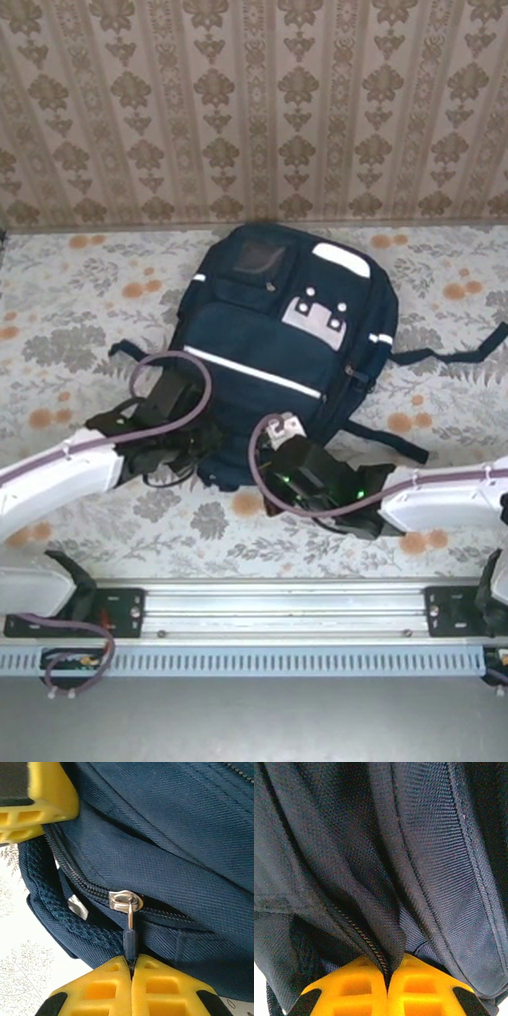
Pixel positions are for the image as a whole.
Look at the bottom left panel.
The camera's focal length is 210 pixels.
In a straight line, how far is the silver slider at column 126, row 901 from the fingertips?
about 0.030 meters
